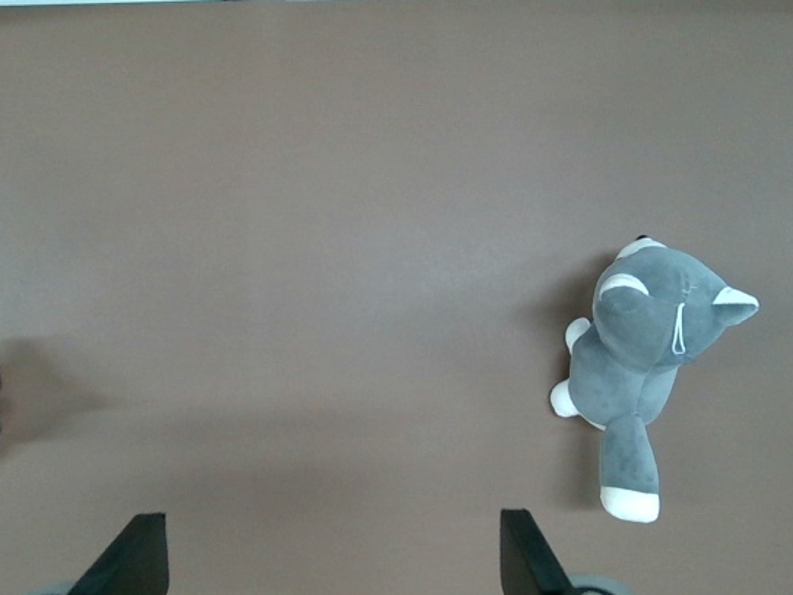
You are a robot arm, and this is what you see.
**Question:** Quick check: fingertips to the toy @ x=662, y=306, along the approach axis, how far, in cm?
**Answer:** About 33.3 centimetres, forward only.

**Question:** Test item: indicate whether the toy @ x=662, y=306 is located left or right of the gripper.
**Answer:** My answer: right.

